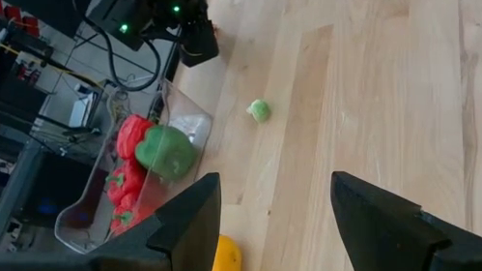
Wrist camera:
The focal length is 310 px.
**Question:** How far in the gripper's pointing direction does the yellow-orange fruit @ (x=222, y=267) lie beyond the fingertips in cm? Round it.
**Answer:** 16cm ahead.

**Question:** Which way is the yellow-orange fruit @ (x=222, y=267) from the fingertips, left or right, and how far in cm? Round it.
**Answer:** Maybe 3cm left.

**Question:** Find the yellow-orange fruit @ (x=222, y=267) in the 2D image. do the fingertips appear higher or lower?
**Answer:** In the 2D image, the fingertips appear higher than the yellow-orange fruit @ (x=222, y=267).

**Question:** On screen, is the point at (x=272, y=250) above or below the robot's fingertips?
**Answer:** In the photo, the point at (x=272, y=250) is below the robot's fingertips.

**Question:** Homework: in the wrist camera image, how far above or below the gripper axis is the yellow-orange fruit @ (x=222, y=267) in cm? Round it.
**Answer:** It's 18cm down.

